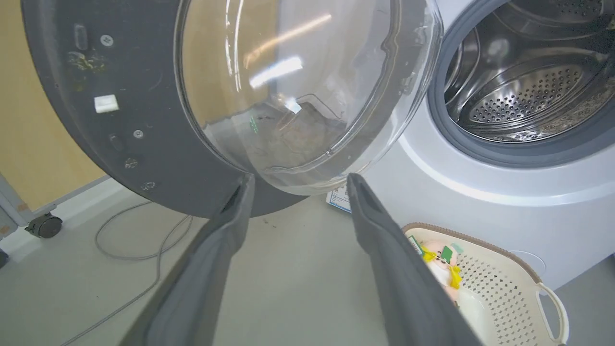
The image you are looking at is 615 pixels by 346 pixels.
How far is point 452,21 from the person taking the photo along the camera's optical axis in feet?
1.291

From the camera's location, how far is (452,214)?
0.555 m

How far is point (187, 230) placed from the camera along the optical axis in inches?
26.05

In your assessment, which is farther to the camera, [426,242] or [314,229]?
[314,229]

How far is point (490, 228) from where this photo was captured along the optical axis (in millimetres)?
530

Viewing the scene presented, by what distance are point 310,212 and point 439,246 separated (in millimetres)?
371

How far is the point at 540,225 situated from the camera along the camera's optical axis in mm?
475

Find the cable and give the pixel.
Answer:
(131,258)

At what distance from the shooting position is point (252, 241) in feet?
2.152

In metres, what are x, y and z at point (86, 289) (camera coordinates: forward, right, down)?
(0.517, -0.504, 0.285)

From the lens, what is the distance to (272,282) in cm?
57.0

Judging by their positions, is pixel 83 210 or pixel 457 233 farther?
pixel 83 210

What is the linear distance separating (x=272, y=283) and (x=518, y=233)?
57.9 centimetres

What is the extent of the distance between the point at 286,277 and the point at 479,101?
0.769 m

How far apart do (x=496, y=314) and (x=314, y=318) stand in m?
0.419

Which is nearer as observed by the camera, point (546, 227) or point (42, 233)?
point (546, 227)

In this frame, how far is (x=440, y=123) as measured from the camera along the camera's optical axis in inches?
18.95

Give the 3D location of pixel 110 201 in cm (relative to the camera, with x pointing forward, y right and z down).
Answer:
(72.1, -60.9, 11.1)
